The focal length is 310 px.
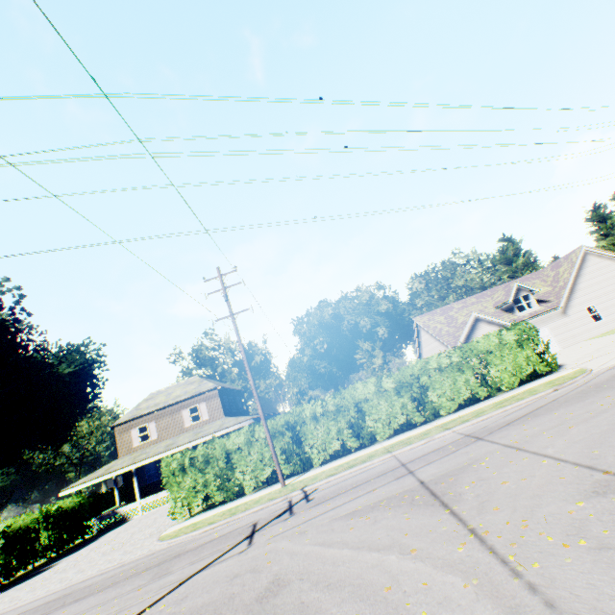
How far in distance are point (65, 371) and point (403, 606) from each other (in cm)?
4809

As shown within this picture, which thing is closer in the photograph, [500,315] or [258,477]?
[258,477]

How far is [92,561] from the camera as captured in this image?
14453 mm

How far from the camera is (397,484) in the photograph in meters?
9.10

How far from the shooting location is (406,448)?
12.8 meters

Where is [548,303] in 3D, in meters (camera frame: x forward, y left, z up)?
(28.30, -22.15, 0.40)

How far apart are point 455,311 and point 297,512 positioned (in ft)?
90.3

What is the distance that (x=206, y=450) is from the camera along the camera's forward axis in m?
16.5

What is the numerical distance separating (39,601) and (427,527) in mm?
14824

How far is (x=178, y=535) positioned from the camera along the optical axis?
12.8 metres

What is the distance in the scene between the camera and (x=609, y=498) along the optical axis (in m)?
4.81

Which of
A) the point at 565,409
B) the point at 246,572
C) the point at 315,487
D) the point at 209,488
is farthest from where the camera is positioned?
the point at 209,488

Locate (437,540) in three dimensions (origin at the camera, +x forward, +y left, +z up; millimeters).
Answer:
(5465, -2314, -4141)

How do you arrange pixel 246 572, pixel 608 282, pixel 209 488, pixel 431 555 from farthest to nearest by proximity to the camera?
pixel 608 282 > pixel 209 488 > pixel 246 572 > pixel 431 555

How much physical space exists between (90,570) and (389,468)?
13309mm

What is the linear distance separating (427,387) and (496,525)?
11929mm

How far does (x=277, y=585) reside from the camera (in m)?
6.03

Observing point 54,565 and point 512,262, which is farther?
point 512,262

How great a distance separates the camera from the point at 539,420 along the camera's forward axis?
9.95 metres

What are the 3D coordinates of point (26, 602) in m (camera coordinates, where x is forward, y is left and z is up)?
(11.81, 10.80, -11.35)

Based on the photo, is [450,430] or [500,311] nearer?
[450,430]

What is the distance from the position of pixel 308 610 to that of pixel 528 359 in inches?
676

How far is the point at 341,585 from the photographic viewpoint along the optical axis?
523 centimetres
